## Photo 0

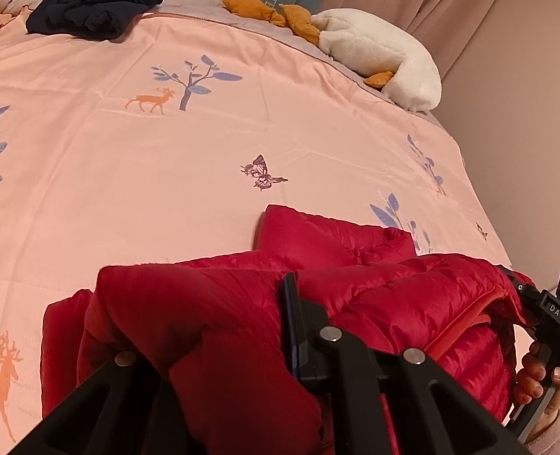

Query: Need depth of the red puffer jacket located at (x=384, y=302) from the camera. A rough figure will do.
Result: The depth is 106 millimeters.
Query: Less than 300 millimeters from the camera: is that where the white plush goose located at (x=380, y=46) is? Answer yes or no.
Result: no
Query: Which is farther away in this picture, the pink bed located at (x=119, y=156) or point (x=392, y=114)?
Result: My answer is point (x=392, y=114).
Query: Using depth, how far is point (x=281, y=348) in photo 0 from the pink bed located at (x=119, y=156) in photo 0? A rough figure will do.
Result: Approximately 251 millimeters.
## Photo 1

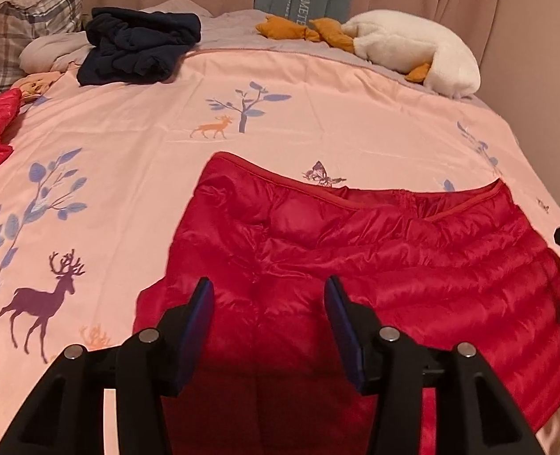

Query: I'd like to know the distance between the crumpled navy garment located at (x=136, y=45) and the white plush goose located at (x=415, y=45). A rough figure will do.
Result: Roughly 744 millimeters in a straight line.
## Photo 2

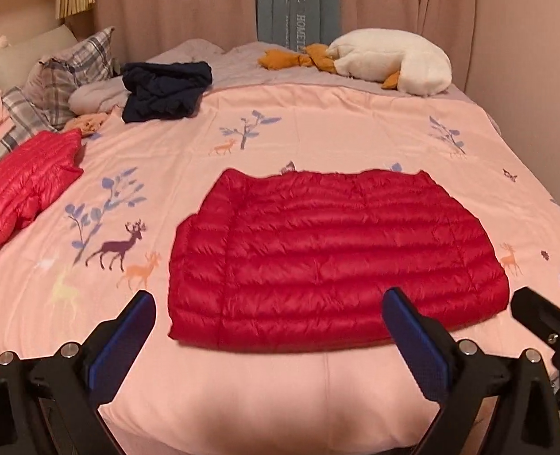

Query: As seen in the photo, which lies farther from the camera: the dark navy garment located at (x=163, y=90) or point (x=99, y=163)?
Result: I think the dark navy garment located at (x=163, y=90).
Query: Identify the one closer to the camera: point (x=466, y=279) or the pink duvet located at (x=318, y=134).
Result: Point (x=466, y=279) is nearer the lens.
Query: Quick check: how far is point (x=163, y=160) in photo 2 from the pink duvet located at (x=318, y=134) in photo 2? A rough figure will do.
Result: They're about 385 millimeters apart.
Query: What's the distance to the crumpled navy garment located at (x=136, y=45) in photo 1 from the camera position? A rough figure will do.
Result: Looks like 434 millimeters.
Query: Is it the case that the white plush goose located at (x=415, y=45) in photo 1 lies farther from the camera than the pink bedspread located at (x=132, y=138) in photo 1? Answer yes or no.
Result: yes
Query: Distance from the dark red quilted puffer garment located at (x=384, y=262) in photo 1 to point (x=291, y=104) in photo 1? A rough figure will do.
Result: Around 419 millimeters, point to point.
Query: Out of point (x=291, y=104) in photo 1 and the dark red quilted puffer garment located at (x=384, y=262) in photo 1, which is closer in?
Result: I'd say the dark red quilted puffer garment located at (x=384, y=262) in photo 1.
